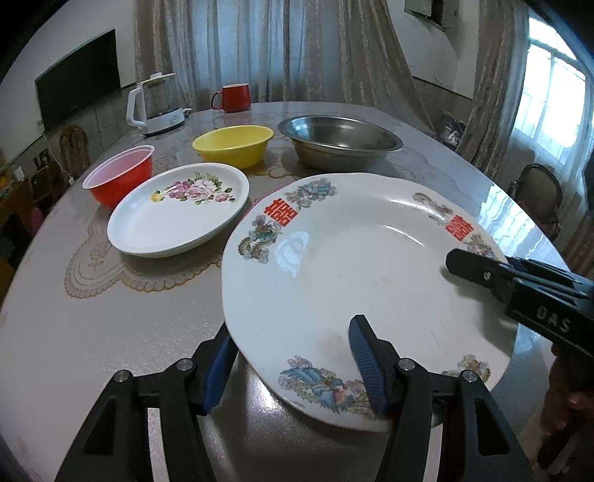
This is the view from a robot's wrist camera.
Let me know the depth of pixel (316, 200). (in meters) Answer in JSON.

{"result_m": 0.178}

the depth at pixel (416, 333) in meters? Answer in JSON.

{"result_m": 0.127}

Distance of pixel (137, 365) from camera < 0.07 m? Answer in JSON.

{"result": false}

From the camera, how far is pixel (428, 382) in meters? Answer in JSON.

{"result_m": 0.061}

In this picture, how far from the camera is pixel (246, 192) in meters? Answer in JSON.

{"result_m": 0.200}

Which is farther away in this picture, pixel (149, 418) or pixel (364, 134)? Answer in JSON.

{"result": "pixel (364, 134)"}

Compute the norm of the vector from pixel (246, 192) to pixel (428, 382). (in meters) Answer in JSON.

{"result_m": 0.196}

